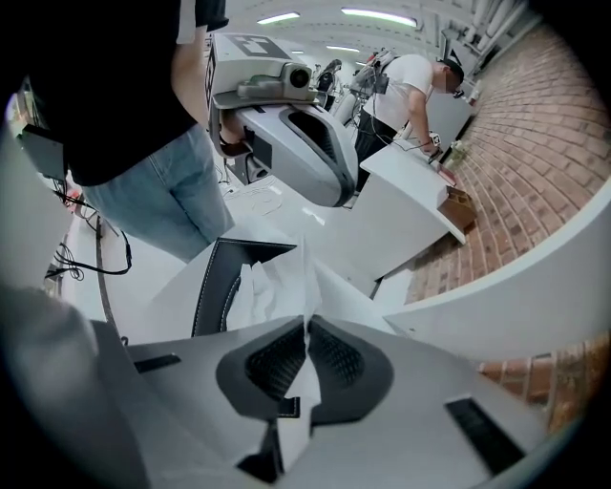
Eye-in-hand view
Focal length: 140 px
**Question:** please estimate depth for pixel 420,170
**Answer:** Roughly 67.8 centimeters from the viewpoint.

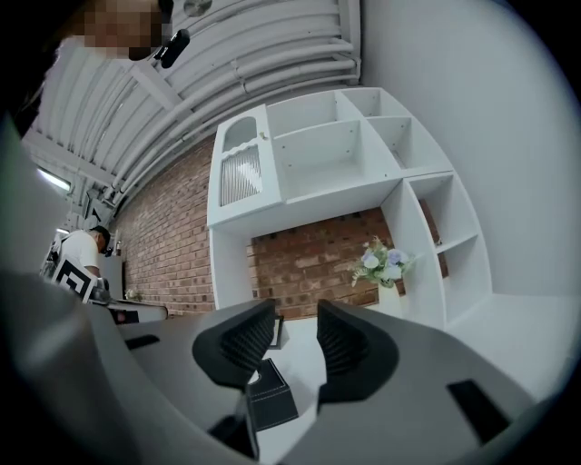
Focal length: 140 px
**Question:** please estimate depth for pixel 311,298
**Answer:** Roughly 61.4 centimeters from the viewpoint.

